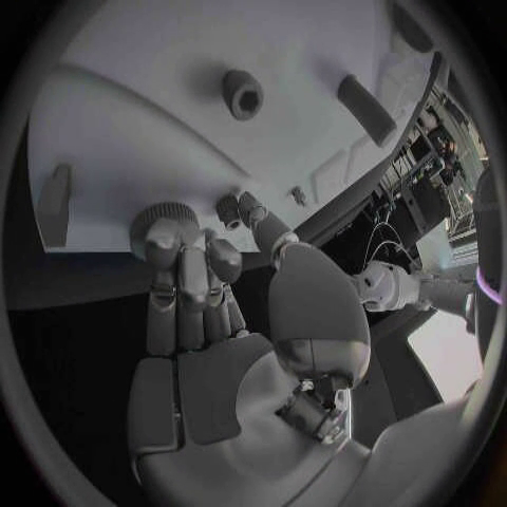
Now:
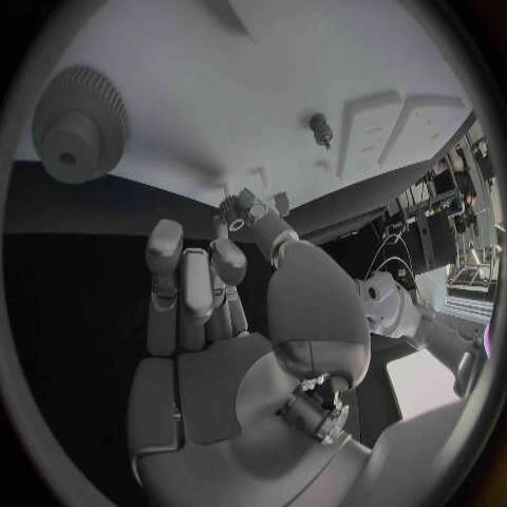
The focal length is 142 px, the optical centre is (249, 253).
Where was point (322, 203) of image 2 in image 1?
[312, 219]
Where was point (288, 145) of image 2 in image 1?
[283, 203]
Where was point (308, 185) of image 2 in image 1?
[299, 215]
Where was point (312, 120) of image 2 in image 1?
[296, 188]
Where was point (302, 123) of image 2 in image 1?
[290, 191]
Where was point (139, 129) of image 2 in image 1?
[203, 222]
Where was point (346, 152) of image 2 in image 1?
[321, 190]
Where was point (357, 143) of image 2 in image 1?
[327, 182]
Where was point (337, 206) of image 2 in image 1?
[325, 215]
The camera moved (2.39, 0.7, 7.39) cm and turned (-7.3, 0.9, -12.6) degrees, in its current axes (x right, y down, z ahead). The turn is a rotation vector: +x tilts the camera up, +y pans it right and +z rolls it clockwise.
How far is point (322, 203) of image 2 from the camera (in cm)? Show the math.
Match in image 1: (312, 219)
Lens distortion: too large to triangulate
Depth by eye ≈ 28.6 cm
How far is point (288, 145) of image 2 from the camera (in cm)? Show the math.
Match in image 1: (283, 203)
Lens distortion: too large to triangulate
Depth by eye ≈ 10.5 cm
